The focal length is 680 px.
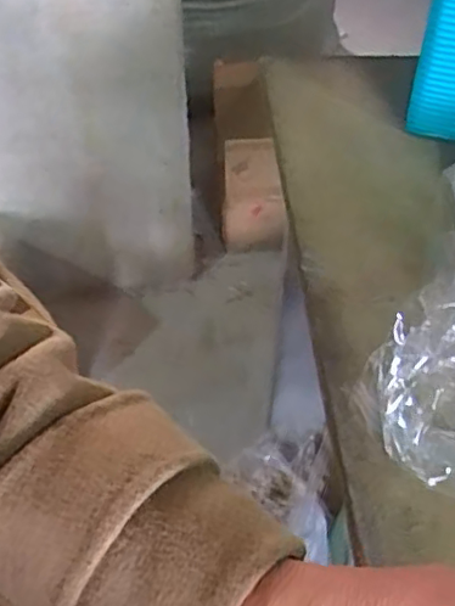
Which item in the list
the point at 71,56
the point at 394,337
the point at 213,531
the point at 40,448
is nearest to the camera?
the point at 213,531

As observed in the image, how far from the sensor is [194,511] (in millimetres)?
236

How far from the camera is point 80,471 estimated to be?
0.248 meters

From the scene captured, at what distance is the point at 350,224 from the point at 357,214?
0.012m

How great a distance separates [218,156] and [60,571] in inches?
54.39

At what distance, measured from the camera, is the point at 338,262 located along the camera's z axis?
1.511 ft

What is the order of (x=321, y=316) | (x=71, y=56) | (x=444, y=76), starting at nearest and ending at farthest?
(x=321, y=316) < (x=444, y=76) < (x=71, y=56)

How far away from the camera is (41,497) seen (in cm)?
24.5

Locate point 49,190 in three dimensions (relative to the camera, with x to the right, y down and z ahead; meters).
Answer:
(-0.294, -0.186, 1.143)

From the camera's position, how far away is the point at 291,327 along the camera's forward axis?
2.465ft

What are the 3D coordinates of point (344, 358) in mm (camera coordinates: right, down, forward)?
(71, 33, 405)

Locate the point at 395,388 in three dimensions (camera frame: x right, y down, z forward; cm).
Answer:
(9.0, 4.6, 35.9)

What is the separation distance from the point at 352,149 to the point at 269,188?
28.66 inches

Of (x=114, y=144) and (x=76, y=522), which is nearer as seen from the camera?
(x=76, y=522)

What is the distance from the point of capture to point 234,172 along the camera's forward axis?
127.5 centimetres

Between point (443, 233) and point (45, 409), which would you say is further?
point (443, 233)

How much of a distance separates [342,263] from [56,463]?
26.4 cm

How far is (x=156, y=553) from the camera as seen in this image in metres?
0.227

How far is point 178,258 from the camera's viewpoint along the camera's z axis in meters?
1.346

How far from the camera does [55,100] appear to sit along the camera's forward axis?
3.426ft

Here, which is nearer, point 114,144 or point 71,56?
point 71,56

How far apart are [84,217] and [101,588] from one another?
1.018m

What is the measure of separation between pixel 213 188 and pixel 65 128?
23.78 inches
